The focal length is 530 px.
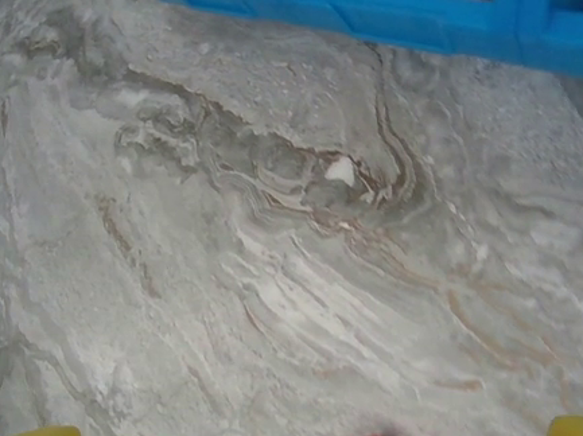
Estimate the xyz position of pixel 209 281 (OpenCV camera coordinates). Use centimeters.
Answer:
(-5.7, 4.5, 36.8)

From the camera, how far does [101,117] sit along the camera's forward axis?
1.579 feet

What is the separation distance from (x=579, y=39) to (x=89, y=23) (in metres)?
0.457

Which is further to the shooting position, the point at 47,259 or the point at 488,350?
the point at 47,259

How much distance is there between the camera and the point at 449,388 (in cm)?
26.9

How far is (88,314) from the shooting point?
0.420 metres

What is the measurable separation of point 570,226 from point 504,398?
9.4 cm

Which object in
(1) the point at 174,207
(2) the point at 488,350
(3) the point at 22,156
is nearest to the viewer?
(2) the point at 488,350

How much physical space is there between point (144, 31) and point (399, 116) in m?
0.271

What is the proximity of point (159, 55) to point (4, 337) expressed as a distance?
0.282 meters

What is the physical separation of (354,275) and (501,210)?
9.1 centimetres

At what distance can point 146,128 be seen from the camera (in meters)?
0.447

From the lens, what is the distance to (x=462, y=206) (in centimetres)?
29.4

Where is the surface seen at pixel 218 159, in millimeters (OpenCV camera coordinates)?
(-54, -43, 396)

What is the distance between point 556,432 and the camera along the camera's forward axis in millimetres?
86

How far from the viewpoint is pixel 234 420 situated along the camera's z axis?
32.7 cm

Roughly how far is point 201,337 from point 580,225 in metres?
0.243

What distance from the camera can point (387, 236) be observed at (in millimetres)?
311

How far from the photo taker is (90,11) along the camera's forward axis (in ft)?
1.763

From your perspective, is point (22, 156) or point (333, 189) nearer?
point (333, 189)

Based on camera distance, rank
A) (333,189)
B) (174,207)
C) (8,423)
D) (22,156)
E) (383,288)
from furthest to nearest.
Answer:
(22,156)
(8,423)
(174,207)
(333,189)
(383,288)

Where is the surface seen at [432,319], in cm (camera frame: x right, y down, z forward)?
(7.8, 5.6, 28.4)
